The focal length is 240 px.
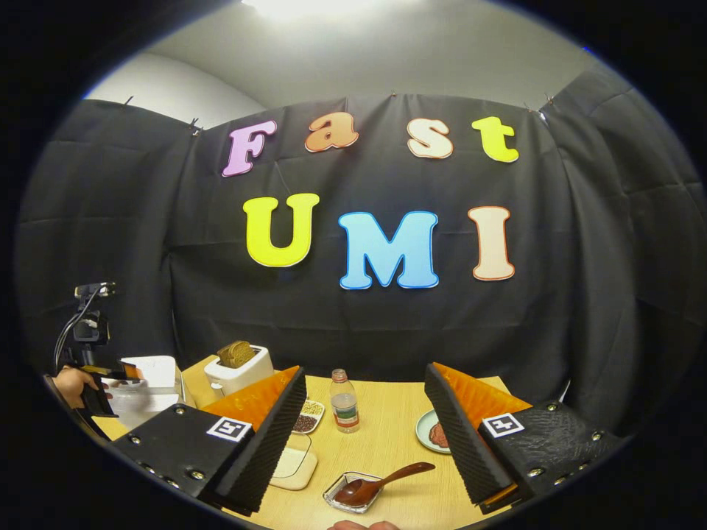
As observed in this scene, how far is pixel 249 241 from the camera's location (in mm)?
877

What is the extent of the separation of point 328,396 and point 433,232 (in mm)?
680

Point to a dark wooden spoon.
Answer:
[380, 482]

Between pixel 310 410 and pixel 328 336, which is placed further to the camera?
pixel 328 336

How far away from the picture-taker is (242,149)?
88.6cm

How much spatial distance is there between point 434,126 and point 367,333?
95.2 centimetres

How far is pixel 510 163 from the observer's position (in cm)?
69.4

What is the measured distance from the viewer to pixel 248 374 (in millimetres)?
527

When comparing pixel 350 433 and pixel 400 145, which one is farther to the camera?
pixel 400 145

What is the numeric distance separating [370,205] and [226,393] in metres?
0.806

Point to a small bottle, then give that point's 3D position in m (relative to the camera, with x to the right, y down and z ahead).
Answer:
(345,408), at (-0.022, 0.346, 0.416)

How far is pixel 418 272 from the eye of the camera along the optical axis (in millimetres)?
755

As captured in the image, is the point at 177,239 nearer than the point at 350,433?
No

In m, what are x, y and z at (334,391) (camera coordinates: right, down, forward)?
(-0.042, 0.300, 0.431)

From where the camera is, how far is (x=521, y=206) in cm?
68.0

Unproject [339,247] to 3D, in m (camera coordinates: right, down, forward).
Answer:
(-0.050, -0.068, 0.820)

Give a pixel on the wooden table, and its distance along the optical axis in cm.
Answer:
[391,412], 50.2 cm

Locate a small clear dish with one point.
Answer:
(349,500)

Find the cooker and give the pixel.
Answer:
[144, 382]

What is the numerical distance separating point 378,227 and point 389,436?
2.331 ft

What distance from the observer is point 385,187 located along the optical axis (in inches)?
31.24

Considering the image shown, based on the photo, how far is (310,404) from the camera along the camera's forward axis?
54.3 cm
